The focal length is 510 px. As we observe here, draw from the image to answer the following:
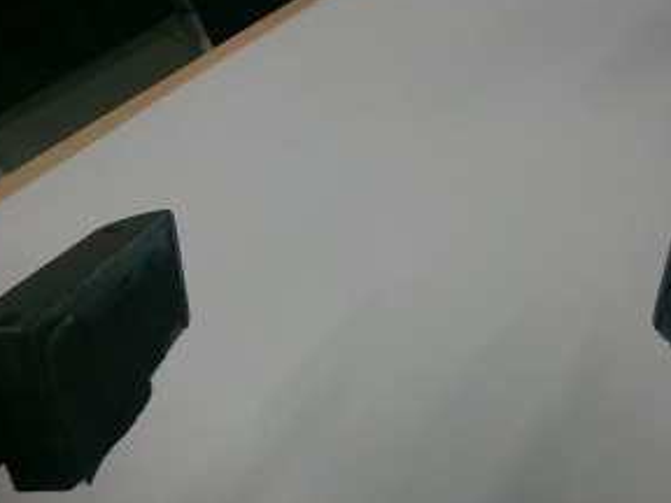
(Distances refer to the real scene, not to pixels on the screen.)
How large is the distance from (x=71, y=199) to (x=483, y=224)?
267mm

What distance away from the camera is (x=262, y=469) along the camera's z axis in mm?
162

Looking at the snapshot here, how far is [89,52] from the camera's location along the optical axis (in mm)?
1697

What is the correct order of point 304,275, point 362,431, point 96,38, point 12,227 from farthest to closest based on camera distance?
point 96,38 → point 12,227 → point 304,275 → point 362,431

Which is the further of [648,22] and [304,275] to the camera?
[648,22]

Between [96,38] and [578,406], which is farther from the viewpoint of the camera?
[96,38]

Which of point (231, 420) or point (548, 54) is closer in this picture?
point (231, 420)

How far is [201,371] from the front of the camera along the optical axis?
19.9 centimetres

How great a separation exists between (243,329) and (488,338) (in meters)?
0.097

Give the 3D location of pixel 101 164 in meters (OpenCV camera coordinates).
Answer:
(-0.161, -0.061, 0.367)

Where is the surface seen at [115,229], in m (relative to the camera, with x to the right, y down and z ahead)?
(-0.036, -0.004, 0.088)

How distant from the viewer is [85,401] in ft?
0.223

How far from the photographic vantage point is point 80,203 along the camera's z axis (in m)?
0.333

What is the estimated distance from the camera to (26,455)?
6.5cm

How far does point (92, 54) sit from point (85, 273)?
74.72 inches

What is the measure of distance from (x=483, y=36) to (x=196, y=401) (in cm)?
29.4

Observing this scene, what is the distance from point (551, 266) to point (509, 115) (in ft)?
0.366

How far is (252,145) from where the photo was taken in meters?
0.321

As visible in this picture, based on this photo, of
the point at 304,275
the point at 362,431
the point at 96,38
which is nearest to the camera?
the point at 362,431

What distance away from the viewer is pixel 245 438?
172mm

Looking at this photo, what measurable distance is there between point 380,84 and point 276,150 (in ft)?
0.276

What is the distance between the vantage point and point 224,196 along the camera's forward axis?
0.940 ft

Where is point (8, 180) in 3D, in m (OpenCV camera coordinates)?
(-0.273, -0.060, 0.451)
